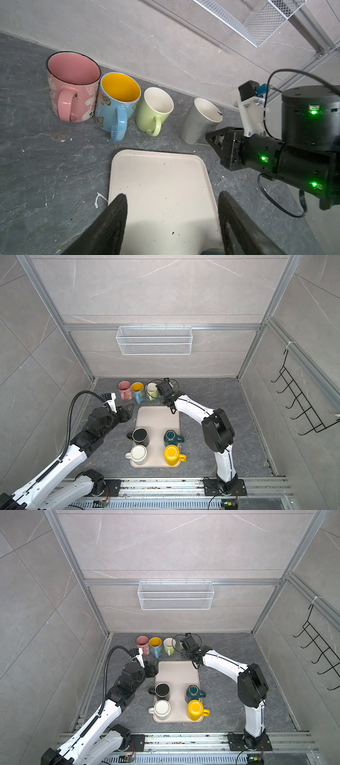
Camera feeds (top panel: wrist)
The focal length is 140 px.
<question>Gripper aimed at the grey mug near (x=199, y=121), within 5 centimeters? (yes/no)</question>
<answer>no</answer>
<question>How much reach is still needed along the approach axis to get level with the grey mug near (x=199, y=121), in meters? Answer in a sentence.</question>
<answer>Only counting the approach direction, the grey mug near (x=199, y=121) is forward of the fingertip plane by 0.248 meters.</answer>
